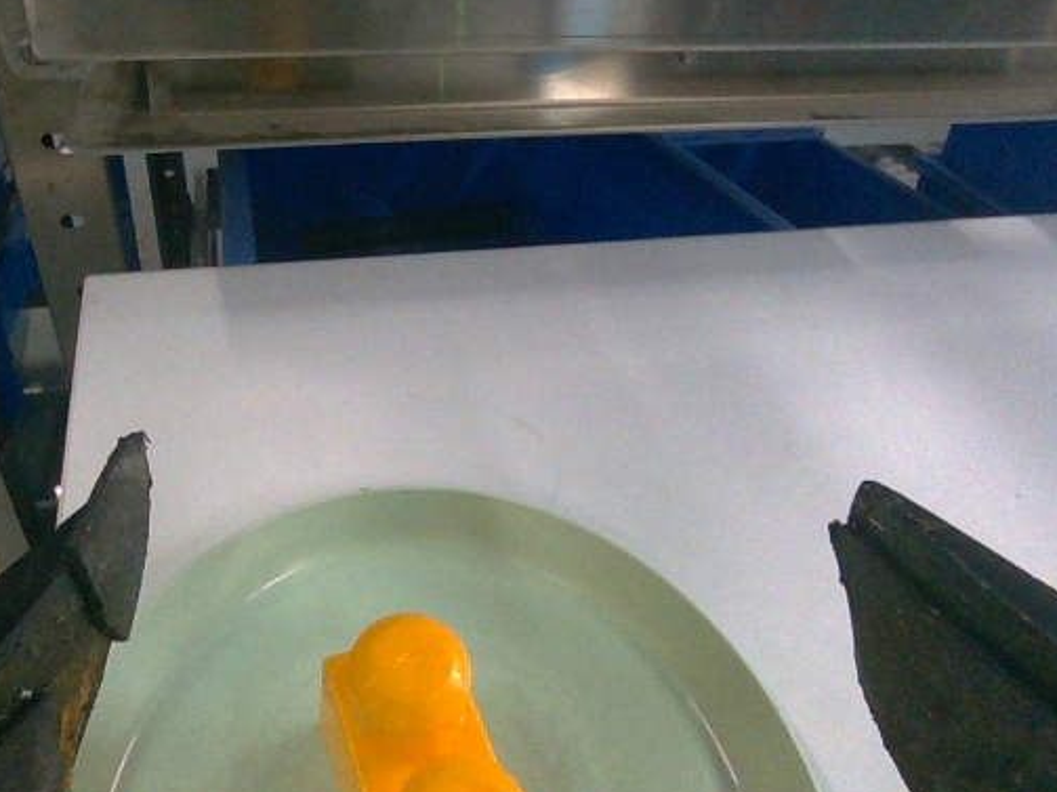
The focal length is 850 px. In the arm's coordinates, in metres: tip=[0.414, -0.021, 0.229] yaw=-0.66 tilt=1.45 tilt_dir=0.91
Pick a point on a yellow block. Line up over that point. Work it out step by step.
Yellow block: at (404, 732)
Where the gripper would land: below the picture
Offset right in the picture ≈ -0.005 m
Offset up in the picture ≈ 0.021 m
Picture right, in the arm's axes = (cos(yaw), sin(yaw)) = (cos(-0.66), sin(-0.66)) = (0.790, -0.613)
Picture up, in the arm's axes = (-sin(yaw), cos(yaw)) = (0.613, 0.790)
Move = offset right × picture right + offset up × picture up = -0.005 × (0.790, -0.613) + 0.021 × (0.613, 0.790) = (0.009, 0.020) m
New position = tip + move = (0.414, -0.021) + (0.009, 0.020) = (0.423, -0.001) m
Distance to move = √(0.009² + 0.020²) = 0.022 m
Lined up to begin with (within 0.02 m)? 0.022 ≥ 0.02, so no
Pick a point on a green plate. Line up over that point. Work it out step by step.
Green plate: at (625, 711)
Where the gripper would land: below the picture
Offset right in the picture ≈ 0.058 m
Offset up in the picture ≈ 0.055 m
Picture right, in the arm's axes = (cos(yaw), sin(yaw)) = (cos(-0.66), sin(-0.66)) = (0.790, -0.613)
Picture up, in the arm's axes = (-sin(yaw), cos(yaw)) = (0.613, 0.790)
Move = offset right × picture right + offset up × picture up = 0.058 × (0.790, -0.613) + 0.055 × (0.613, 0.790) = (0.080, 0.008) m
New position = tip + move = (0.414, -0.021) + (0.080, 0.008) = (0.494, -0.013) m
Distance to move = √(0.080² + 0.008²) = 0.080 m
Lined up to begin with (within 0.02 m)? 0.080 ≥ 0.02, so no
